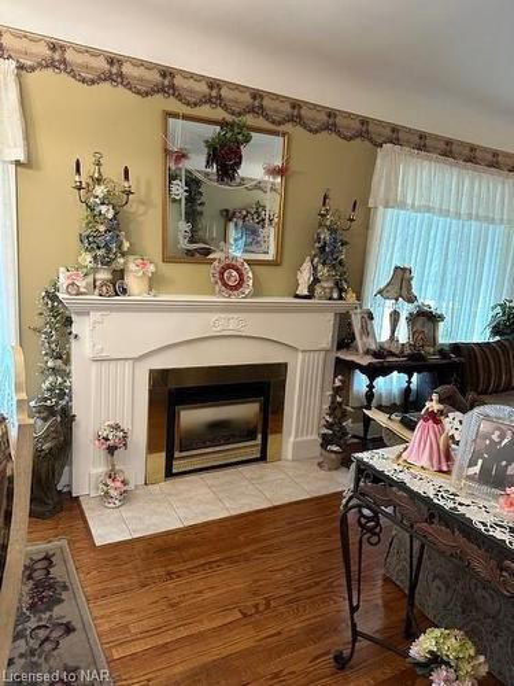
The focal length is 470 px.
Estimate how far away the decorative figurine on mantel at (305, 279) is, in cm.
357.6
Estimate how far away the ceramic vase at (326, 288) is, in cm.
357.2
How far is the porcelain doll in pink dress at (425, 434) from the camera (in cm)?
162.8
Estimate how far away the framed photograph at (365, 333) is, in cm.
373.6
